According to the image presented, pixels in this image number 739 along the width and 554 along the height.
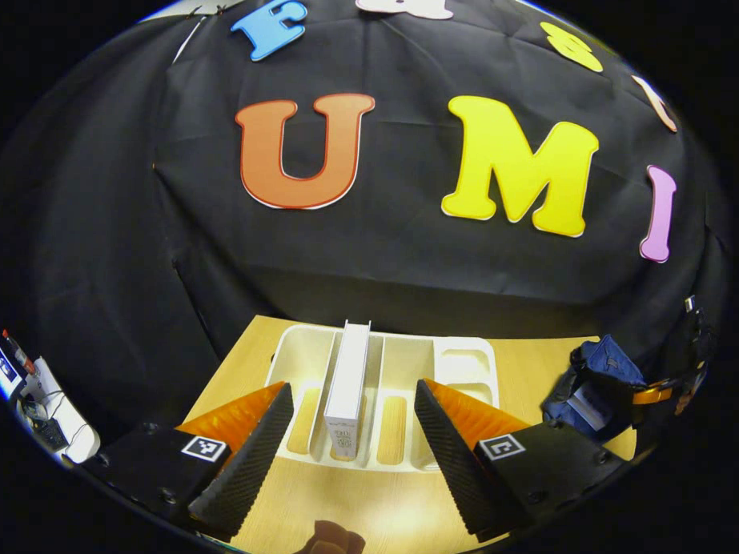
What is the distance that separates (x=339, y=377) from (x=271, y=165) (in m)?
0.470

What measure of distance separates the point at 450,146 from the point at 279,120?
1.136 ft

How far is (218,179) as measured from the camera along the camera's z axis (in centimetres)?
48.1

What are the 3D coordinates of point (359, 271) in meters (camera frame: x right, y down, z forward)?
(-0.022, -0.013, 0.553)

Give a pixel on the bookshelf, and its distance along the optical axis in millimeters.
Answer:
(466, 363), 365 millimeters

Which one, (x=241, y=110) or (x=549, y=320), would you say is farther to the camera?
(x=549, y=320)

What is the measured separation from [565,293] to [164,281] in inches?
43.03

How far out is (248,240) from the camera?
0.549m

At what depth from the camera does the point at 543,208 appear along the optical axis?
419 mm

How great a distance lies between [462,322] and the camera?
595mm

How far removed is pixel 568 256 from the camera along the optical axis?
1.491 ft

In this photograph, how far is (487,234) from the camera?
0.477 metres

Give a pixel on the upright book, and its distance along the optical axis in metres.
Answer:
[347,380], 0.259 metres

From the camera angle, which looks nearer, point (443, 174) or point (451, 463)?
point (451, 463)

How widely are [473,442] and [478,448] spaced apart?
1.0 cm

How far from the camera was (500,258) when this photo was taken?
496 millimetres

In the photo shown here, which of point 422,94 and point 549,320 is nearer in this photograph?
point 422,94

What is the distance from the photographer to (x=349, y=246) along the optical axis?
20.80 inches

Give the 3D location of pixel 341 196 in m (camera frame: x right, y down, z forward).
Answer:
(-0.054, -0.180, 0.480)
